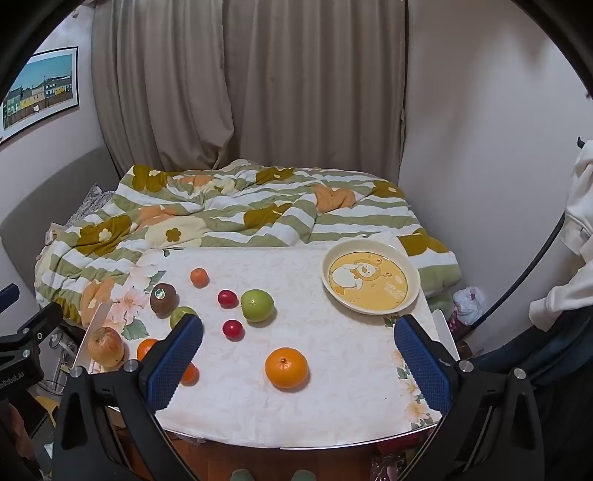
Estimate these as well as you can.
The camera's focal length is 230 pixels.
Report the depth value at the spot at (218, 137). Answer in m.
about 1.22 m
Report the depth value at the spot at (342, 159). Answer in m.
about 1.48 m
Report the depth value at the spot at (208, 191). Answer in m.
about 1.03 m
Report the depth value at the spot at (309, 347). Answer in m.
about 0.34 m
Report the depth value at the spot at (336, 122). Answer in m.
about 1.29 m
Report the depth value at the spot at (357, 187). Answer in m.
about 1.13 m
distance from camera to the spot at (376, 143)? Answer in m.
about 1.39 m
